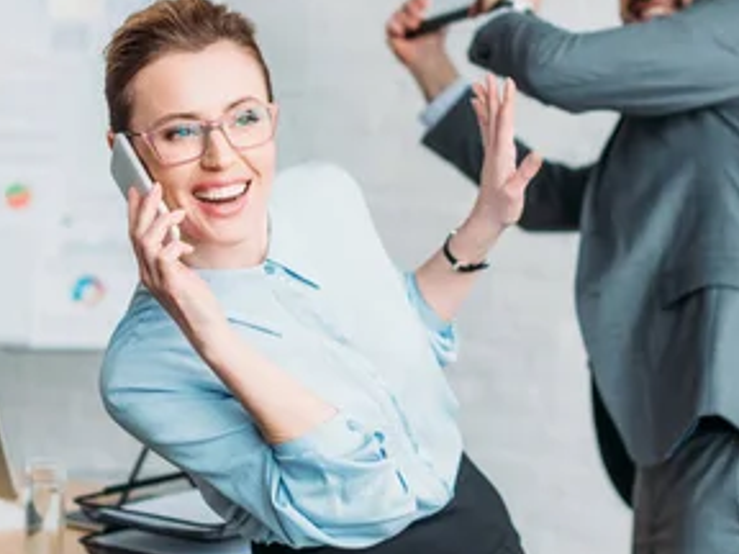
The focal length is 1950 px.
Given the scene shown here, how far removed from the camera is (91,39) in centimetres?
421

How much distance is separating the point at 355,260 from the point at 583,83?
0.72 metres

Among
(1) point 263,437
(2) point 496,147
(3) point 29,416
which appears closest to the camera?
(1) point 263,437

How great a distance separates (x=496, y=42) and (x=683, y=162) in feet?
1.10

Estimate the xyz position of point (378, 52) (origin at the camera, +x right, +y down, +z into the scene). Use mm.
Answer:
(19, -472, 4082)

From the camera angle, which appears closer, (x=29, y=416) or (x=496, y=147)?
(x=496, y=147)

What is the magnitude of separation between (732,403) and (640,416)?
168 millimetres

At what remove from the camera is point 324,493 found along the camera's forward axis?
1790 millimetres

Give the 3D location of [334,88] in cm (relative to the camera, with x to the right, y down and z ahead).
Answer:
(-7, -40, 416)

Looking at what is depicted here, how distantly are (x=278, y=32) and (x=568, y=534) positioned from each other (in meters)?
1.25

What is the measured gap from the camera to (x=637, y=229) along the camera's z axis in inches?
107

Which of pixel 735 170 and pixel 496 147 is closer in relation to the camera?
pixel 496 147

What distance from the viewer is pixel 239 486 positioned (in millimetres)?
1811

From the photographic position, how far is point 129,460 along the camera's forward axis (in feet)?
15.0

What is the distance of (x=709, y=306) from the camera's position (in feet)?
8.56

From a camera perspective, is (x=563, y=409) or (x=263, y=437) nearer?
(x=263, y=437)

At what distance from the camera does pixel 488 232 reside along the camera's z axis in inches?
86.2

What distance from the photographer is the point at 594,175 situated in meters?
2.88

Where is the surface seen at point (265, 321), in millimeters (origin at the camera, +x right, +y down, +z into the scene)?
(-100, 43, 1883)

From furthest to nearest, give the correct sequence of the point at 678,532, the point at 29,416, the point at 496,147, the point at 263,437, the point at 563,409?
the point at 29,416 > the point at 563,409 > the point at 678,532 > the point at 496,147 > the point at 263,437

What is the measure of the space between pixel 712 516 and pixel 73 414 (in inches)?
96.0

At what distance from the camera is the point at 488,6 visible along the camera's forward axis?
286cm

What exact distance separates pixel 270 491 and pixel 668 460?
1.01 m
